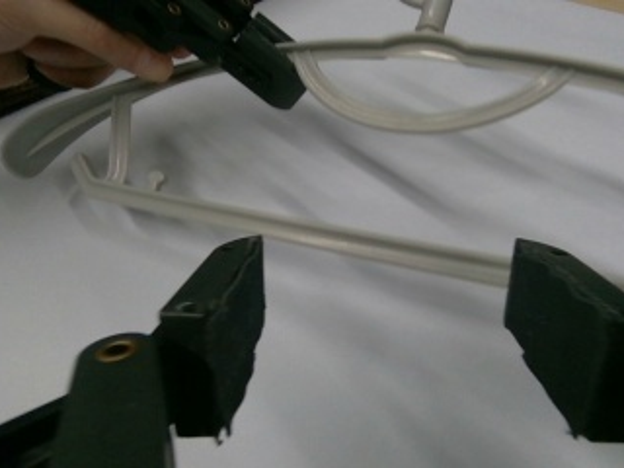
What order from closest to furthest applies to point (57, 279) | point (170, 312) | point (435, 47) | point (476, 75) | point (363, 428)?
point (170, 312), point (363, 428), point (435, 47), point (57, 279), point (476, 75)

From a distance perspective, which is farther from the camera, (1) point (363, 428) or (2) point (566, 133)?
(2) point (566, 133)

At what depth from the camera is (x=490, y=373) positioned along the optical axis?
16.5cm

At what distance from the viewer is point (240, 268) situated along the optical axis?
8.5cm

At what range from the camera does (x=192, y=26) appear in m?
0.192

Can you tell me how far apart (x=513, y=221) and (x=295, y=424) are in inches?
5.71

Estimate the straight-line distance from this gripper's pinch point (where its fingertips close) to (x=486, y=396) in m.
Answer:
0.090

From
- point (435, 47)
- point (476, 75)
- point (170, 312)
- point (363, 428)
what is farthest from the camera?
point (476, 75)

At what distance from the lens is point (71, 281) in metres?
0.229

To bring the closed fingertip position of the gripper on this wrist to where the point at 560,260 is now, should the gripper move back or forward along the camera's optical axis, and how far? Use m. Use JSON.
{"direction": "back", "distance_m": 0.028}

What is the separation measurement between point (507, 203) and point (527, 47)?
0.564 ft

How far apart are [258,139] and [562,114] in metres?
0.199

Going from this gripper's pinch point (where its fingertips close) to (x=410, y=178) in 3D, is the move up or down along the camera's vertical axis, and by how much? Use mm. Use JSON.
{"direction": "up", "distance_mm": 39}

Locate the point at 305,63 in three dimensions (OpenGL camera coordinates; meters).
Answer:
(-0.003, 0.084, -0.210)

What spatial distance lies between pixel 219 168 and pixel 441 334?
0.554ft

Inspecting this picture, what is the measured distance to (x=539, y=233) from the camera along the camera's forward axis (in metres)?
0.205

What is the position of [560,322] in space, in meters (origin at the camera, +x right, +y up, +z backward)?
(0.047, -0.017, -0.076)

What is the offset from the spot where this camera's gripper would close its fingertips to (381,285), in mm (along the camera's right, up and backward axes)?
(16, -18, -89)

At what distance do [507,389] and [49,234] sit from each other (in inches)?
9.94

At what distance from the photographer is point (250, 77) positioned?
0.699 feet

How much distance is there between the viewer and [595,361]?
66 mm

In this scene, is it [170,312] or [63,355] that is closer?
[170,312]

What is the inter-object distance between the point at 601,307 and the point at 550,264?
1.6 centimetres

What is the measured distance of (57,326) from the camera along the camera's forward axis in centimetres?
21.1

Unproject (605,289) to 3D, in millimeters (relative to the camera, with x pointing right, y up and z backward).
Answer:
(53, -10, -72)

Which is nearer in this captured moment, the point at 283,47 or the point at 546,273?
the point at 546,273

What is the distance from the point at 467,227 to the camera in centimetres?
21.4
